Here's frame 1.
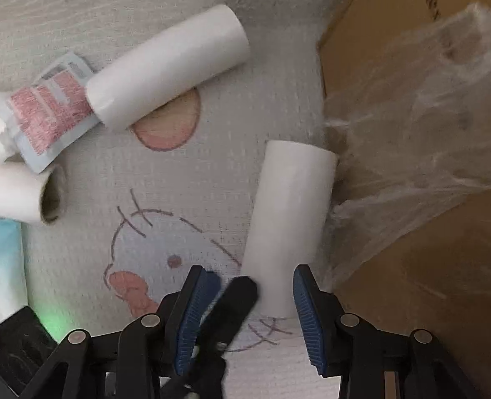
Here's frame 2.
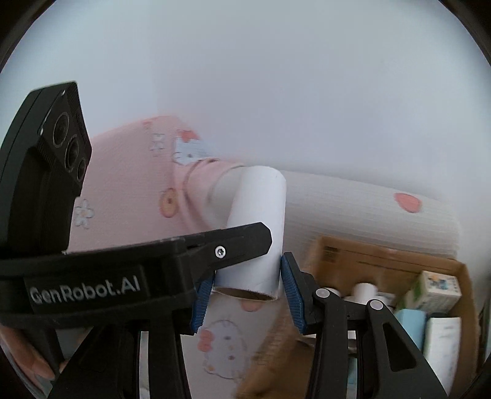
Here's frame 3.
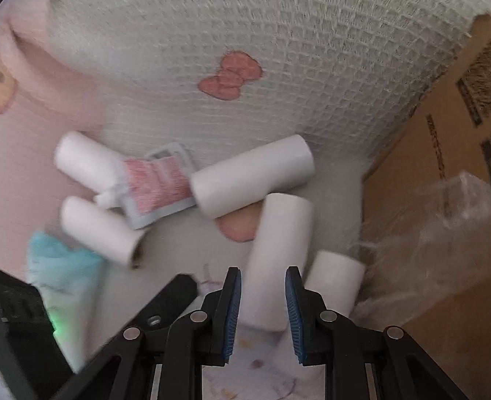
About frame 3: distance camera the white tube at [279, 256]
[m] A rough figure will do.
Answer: 0.15 metres
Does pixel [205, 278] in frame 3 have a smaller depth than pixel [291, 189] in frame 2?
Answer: Yes
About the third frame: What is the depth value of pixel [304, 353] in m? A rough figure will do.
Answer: 0.06 metres
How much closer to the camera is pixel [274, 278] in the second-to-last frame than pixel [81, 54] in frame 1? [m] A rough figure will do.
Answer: 0.03 metres
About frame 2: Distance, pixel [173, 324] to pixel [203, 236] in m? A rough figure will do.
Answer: 0.04 metres
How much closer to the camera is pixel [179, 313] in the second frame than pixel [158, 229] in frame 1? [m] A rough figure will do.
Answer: 0.10 metres
